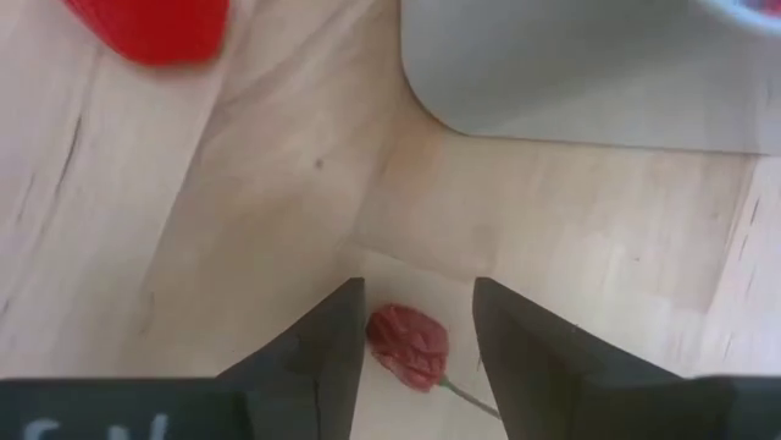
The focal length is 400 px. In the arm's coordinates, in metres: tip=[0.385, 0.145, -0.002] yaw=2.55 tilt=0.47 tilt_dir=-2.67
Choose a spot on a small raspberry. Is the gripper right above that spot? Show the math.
Small raspberry: at (409, 345)
Where the gripper would land: (415, 285)
Offset right in the image ~ -0.003 m
Offset up in the image ~ -0.017 m
Image right, in the arm's axes = (cos(yaw), sin(yaw)) = (cos(2.55), sin(2.55)) = (-0.830, 0.558)
Image up, in the arm's axes = (-sin(yaw), cos(yaw)) = (-0.558, -0.830)
Move = offset right * image right + offset up * image up = -0.003 * (-0.830, 0.558) + (-0.017) * (-0.558, -0.830) = (0.012, 0.012) m
Target = tip + move = (0.385, 0.145) + (0.012, 0.012) = (0.397, 0.157) m
Length of the move = sqrt(0.012**2 + 0.012**2) = 0.017 m
Lined up (within 0.02 m)? 0.017 < 0.02, so yes
